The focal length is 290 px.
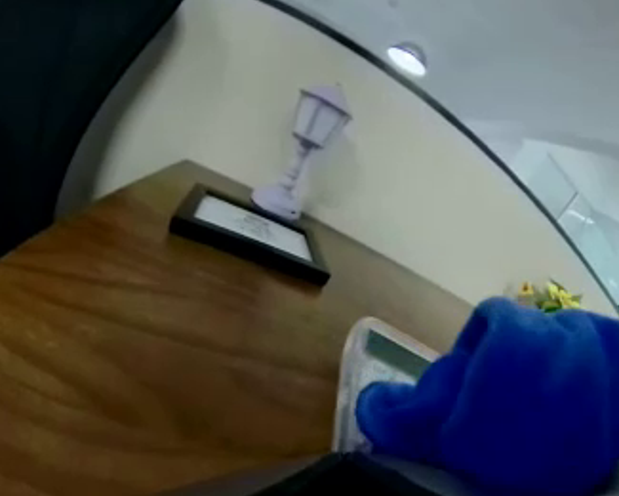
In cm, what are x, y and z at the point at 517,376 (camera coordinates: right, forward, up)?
(5.0, 5.4, -2.9)

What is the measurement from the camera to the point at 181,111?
42.3cm

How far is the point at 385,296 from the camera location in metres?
0.35

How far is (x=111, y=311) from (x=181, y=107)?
0.39 metres

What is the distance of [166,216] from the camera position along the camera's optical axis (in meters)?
0.26

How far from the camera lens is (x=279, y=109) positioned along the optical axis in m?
0.43

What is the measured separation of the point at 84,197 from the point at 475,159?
682mm

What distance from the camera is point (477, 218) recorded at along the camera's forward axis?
0.52 metres

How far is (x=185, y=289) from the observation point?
186 millimetres

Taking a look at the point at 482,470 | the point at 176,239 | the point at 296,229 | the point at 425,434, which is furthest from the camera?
the point at 296,229

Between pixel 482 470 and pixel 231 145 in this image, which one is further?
pixel 231 145

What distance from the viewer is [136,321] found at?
141mm

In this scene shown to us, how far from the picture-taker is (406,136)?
45.7cm

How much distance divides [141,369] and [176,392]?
20mm

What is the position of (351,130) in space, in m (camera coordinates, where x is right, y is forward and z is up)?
(0.063, 0.451, 0.187)

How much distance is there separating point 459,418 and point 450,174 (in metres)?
0.50

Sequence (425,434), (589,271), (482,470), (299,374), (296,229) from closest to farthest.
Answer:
(482,470)
(425,434)
(299,374)
(296,229)
(589,271)

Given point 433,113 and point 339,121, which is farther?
point 433,113

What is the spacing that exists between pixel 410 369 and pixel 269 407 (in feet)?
0.35

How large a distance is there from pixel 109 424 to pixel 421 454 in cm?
12.2

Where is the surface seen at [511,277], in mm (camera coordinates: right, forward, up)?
(464, 571, -51)

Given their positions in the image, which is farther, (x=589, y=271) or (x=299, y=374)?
(x=589, y=271)

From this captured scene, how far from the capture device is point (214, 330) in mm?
164
